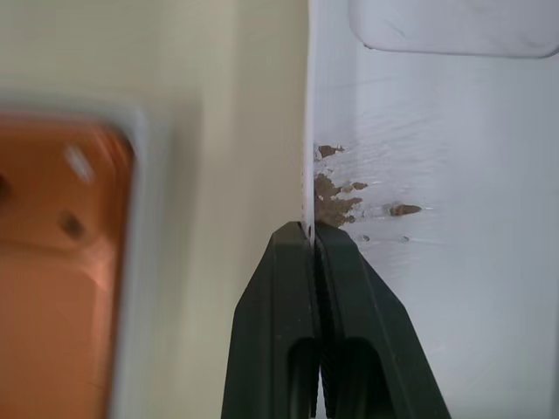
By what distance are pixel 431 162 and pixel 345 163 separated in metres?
0.028

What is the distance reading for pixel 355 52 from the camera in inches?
4.30

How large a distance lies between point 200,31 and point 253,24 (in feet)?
0.058

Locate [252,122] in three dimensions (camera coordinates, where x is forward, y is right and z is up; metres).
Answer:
(0.111, -0.007, 0.028)

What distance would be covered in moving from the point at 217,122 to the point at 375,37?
5.7 centimetres

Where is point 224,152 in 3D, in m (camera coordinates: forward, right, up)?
(0.112, -0.016, 0.018)

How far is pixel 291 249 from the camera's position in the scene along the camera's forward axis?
77mm

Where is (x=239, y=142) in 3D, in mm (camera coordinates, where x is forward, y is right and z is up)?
(111, -11, 21)

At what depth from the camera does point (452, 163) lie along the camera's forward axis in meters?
0.110

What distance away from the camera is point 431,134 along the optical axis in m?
0.110

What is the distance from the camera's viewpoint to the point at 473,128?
0.109m

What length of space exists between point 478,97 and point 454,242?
0.155ft

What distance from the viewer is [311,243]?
8.2 centimetres

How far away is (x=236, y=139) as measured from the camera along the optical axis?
0.366 ft

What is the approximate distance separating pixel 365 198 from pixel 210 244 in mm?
52

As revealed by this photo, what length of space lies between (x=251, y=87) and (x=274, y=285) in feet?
0.227

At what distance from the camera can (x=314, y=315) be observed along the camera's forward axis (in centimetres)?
6.3

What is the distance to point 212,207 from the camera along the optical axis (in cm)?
11.2
